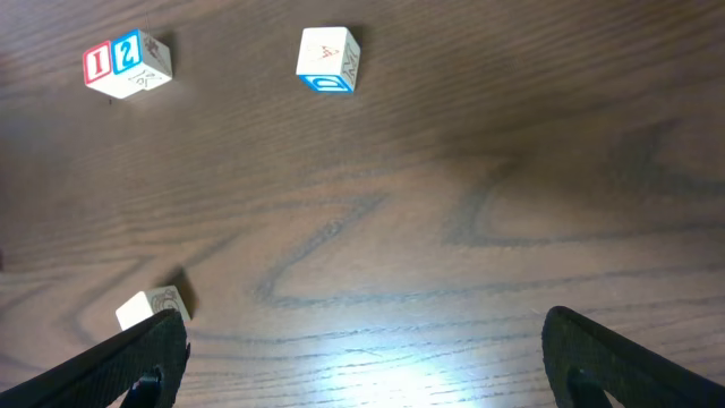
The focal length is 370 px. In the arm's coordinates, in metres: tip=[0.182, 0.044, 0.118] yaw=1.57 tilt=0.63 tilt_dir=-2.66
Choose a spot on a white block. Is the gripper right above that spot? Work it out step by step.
White block: at (329, 60)
Spot straight below the gripper: (430, 287)
Gap right in the image ~ -0.055 m
Gap up in the image ~ 0.135 m
Image right, in the arm's axes = (cos(yaw), sin(yaw)) = (cos(1.57), sin(1.57)) = (0.001, 1.000)
Image up, in the arm's axes = (-sin(yaw), cos(yaw)) = (-1.000, 0.001)
Move = gap right * image right + gap up * image up = -0.055 * (0.001, 1.000) + 0.135 * (-1.000, 0.001) = (-0.135, -0.055) m
Goal = tip + move = (0.182, 0.044) + (-0.135, -0.055) = (0.047, -0.011) m
Distance to move = sqrt((-0.135)**2 + (-0.055)**2) = 0.146 m
Lined up (within 0.02 m)? 0.146 >= 0.02, so no
